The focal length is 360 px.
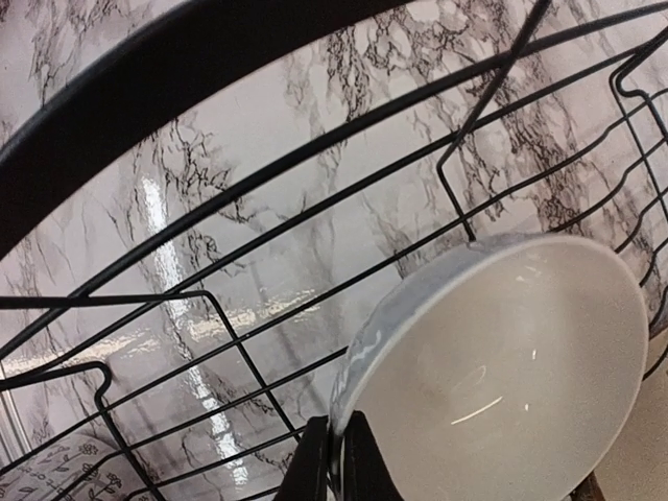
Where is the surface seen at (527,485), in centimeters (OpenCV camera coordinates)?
(7.7, 9.1, 10.2)

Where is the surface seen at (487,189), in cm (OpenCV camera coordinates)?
(8.7, -3.1, 17.8)

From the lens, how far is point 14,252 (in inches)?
7.50

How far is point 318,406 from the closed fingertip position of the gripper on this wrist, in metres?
0.09

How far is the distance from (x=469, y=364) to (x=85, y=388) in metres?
0.22

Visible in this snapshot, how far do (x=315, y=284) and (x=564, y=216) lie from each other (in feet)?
0.48

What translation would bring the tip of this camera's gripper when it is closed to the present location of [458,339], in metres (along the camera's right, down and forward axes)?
(0.045, -0.019, 0.025)

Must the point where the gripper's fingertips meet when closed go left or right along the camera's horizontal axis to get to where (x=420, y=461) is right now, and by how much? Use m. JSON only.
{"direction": "right", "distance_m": 0.033}

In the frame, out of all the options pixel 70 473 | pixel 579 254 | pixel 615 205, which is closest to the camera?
pixel 579 254

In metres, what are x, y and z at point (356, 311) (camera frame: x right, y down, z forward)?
(0.015, 0.032, 0.179)

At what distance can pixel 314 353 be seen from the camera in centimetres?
17.9

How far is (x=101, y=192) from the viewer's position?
0.19 meters

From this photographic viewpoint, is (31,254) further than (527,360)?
Yes

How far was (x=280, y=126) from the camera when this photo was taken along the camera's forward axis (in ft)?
0.60

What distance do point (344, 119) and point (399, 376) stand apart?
0.13 m

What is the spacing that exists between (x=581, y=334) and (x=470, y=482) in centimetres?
7.1

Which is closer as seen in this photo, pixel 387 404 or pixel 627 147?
pixel 387 404

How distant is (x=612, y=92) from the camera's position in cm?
17.6

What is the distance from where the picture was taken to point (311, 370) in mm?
179

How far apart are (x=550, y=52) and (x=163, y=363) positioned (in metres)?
0.31

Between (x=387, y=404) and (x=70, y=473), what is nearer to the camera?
(x=387, y=404)

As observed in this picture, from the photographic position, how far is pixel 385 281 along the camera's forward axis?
0.18 meters

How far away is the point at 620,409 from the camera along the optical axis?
95mm

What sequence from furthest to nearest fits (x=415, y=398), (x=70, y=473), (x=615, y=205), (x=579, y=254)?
(x=615, y=205), (x=70, y=473), (x=415, y=398), (x=579, y=254)

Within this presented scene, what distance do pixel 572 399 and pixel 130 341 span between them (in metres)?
0.22

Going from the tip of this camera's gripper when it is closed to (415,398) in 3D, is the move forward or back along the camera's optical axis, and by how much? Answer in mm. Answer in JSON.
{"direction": "forward", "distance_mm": 23}

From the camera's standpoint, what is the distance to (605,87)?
17.6cm
